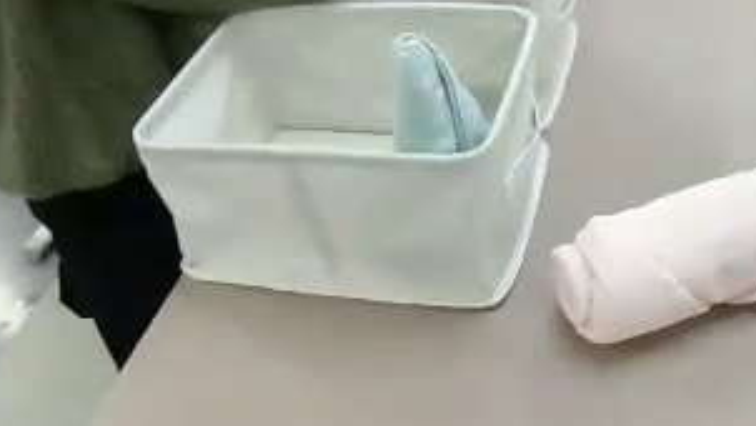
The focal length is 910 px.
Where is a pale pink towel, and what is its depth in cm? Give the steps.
Position in the image: (739, 239)
Edges: (680, 190), (713, 306)
Apparent size = √((713 − 680)² + (306 − 190)²) = 121 px
Physical size ≈ 8.5 cm
Depth = focal length × physical size / apparent size = 910 × 8.5 / 121 = 63.9 cm
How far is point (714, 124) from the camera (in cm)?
82.1
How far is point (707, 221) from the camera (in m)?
0.613
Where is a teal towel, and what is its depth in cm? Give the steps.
Position in the image: (439, 114)
Edges: (443, 58), (443, 154)
Apparent size = 154 − 58 = 96 px
Physical size ≈ 6.5 cm
Depth = focal length × physical size / apparent size = 910 × 6.5 / 96 = 61.6 cm
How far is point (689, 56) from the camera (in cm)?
90.5
